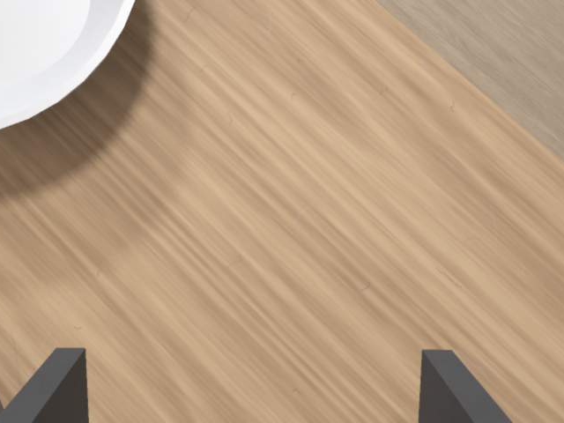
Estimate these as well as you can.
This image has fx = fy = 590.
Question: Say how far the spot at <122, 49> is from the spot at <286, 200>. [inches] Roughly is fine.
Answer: 3

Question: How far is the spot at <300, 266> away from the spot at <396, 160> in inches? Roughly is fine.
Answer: 2

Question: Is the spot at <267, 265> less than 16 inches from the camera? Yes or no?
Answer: yes

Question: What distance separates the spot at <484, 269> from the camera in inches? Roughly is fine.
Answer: 8

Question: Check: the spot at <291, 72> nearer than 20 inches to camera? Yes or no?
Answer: yes

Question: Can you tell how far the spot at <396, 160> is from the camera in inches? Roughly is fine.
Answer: 8

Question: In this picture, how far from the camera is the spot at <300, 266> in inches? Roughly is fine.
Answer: 8

